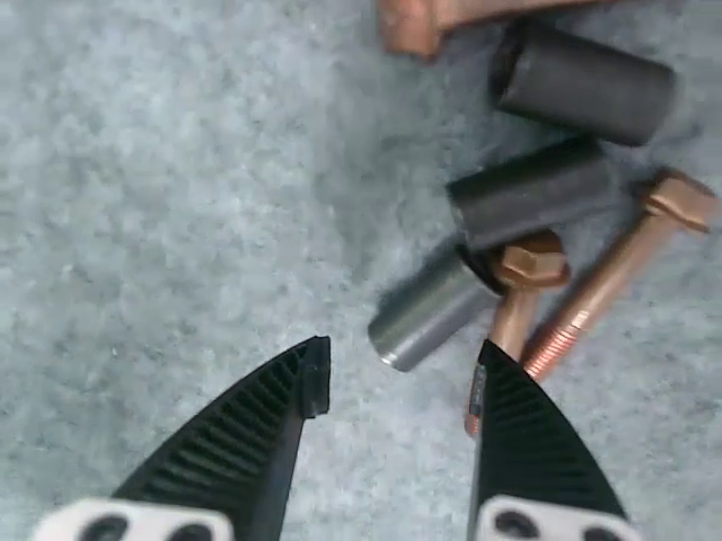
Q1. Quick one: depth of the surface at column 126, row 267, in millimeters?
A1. 137 millimeters

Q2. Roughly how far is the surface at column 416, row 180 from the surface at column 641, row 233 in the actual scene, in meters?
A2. 0.056 meters

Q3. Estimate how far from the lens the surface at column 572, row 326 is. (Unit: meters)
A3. 0.141 meters

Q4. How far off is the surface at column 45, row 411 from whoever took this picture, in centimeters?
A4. 16.2 centimeters

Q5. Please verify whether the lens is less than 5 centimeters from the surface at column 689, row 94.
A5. No

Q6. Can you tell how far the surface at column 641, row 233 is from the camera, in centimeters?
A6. 12.5 centimeters

